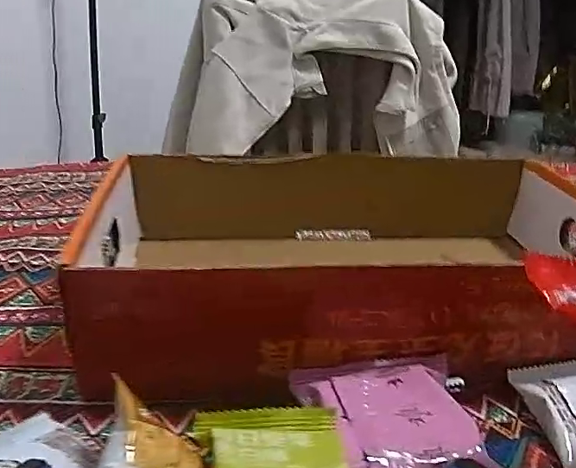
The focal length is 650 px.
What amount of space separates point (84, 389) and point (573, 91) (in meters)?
4.079

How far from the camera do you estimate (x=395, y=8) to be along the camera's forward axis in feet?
4.065

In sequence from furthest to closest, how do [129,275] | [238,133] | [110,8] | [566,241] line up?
[110,8]
[238,133]
[566,241]
[129,275]

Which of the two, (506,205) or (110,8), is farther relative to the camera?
(110,8)

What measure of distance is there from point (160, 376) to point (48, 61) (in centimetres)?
163.9

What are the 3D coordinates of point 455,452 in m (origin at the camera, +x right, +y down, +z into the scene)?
(0.067, 0.085, 0.238)

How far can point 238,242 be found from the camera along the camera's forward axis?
501 mm

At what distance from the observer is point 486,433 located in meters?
0.280

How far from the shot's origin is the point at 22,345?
1.120 ft

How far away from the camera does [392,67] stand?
125.6 cm

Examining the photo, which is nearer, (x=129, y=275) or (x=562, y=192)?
(x=129, y=275)

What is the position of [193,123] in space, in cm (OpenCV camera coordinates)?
(-18.1, -21.8, 124.2)

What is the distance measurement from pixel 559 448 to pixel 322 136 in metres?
1.104

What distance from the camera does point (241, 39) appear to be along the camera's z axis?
1.226 m

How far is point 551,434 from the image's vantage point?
0.267 m

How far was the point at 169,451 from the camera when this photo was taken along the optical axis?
20.7cm

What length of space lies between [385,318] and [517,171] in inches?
11.03

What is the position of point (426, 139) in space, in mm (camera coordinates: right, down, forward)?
(285, -198, 1307)

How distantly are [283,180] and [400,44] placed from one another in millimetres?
842

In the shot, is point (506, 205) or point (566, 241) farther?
point (506, 205)

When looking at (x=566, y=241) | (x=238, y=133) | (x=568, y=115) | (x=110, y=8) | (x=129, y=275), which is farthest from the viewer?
(x=568, y=115)

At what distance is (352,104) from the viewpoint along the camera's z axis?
4.264 ft

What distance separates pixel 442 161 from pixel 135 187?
240mm
